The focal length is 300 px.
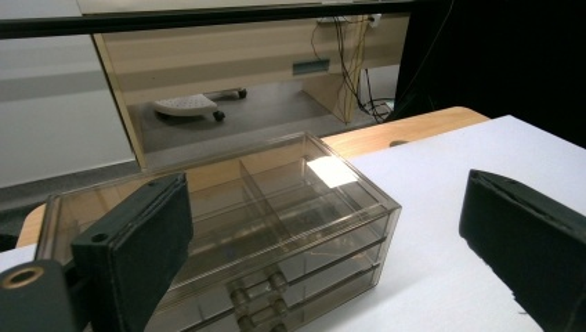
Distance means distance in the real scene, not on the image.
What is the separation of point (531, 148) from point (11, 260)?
2.316 ft

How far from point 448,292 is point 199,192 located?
250mm

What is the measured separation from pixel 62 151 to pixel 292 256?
1.35m

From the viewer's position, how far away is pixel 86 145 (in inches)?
47.52

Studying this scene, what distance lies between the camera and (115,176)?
130.8cm

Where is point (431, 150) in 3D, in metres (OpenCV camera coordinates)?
(0.221, -0.026, 0.478)

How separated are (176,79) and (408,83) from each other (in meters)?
1.08

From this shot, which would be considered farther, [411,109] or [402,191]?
[411,109]

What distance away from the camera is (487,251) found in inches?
3.26

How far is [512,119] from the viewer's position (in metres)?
0.57

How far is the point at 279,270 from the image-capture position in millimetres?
191

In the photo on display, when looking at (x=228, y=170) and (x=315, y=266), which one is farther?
(x=228, y=170)

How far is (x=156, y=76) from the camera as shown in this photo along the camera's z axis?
4.010ft

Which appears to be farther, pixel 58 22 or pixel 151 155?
pixel 151 155

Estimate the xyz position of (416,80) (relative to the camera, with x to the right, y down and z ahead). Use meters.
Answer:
(0.572, -0.396, 1.389)

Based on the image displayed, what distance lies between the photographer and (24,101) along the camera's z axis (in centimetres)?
103.4

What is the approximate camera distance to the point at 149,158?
4.742ft

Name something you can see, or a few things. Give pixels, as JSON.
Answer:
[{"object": "clear drawer box", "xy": [332, 170]}]
